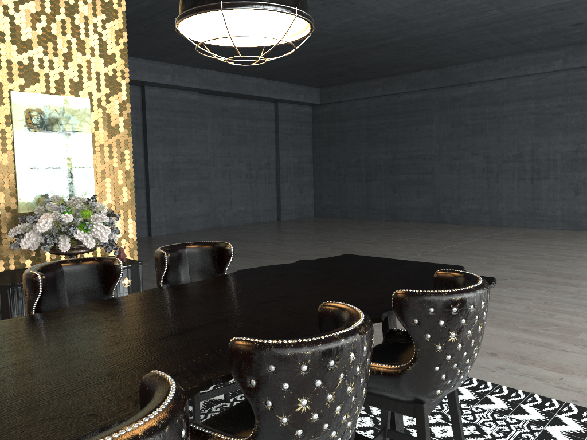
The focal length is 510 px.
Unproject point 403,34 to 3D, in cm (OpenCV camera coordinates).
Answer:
(227, -372, 1046)

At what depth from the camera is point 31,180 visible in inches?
181

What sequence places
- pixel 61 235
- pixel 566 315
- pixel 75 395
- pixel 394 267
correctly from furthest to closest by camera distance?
1. pixel 566 315
2. pixel 61 235
3. pixel 394 267
4. pixel 75 395

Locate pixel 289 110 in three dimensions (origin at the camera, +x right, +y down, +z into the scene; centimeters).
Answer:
(-12, -343, 1665)

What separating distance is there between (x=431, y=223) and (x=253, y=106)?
6.42 meters

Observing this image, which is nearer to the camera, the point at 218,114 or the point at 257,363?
the point at 257,363

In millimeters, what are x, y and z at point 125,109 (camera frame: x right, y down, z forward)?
(-1748, -1093, 5280)

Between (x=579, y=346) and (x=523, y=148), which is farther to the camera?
(x=523, y=148)

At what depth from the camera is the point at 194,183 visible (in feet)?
45.8

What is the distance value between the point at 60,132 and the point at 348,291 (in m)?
3.50

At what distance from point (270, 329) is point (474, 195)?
42.2 feet

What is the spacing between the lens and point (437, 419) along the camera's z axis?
10.2 feet

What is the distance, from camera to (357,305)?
230cm

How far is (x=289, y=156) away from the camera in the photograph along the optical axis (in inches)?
658

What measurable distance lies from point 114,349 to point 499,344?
3629 millimetres

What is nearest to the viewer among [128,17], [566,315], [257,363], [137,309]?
[257,363]

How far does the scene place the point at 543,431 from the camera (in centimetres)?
293

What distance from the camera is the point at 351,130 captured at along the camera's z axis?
16.4 meters

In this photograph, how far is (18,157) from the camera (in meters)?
4.52

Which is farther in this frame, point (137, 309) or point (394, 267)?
point (394, 267)

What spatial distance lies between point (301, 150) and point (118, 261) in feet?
48.2

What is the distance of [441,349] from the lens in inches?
71.0

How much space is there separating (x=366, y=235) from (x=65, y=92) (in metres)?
8.58
